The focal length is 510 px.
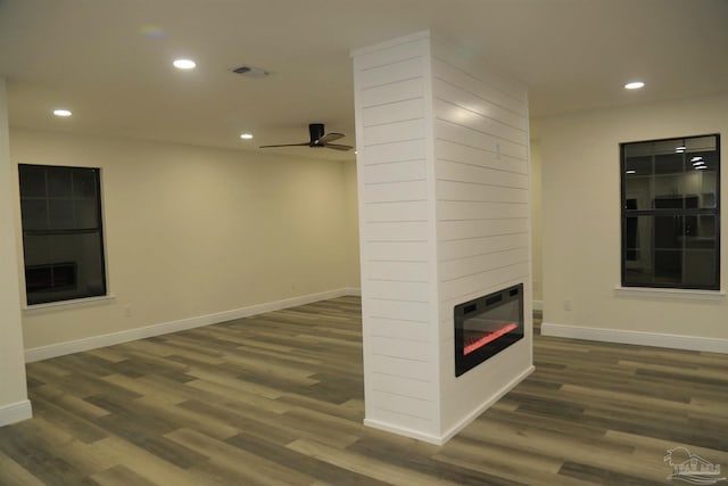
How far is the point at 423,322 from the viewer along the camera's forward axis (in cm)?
319

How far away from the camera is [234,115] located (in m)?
5.27

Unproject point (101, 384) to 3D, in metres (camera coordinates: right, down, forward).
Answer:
(-2.43, 1.31, 4.69)

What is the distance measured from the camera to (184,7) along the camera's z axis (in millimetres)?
2613

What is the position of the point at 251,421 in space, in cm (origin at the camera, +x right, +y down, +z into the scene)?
(-82, 130, 369)

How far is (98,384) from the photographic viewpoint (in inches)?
185

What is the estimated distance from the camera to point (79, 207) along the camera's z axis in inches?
241

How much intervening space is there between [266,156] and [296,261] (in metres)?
1.83

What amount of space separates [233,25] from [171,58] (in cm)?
77

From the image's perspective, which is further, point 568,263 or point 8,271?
point 568,263

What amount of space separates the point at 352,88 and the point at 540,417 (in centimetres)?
298

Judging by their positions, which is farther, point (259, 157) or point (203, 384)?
point (259, 157)

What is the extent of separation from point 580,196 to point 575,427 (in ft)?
10.0

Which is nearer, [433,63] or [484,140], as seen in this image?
[433,63]

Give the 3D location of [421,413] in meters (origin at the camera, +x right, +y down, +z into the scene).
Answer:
(0.37, 1.10, 3.26)

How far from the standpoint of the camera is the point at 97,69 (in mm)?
3611

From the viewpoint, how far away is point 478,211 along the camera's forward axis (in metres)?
3.63

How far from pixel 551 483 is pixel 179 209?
5.81 m

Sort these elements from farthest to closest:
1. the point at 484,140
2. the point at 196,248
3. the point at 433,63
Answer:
the point at 196,248
the point at 484,140
the point at 433,63

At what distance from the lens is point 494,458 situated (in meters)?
2.99

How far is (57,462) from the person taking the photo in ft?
10.3

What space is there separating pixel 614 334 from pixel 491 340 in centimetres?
247

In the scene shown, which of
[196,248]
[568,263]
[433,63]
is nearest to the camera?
[433,63]
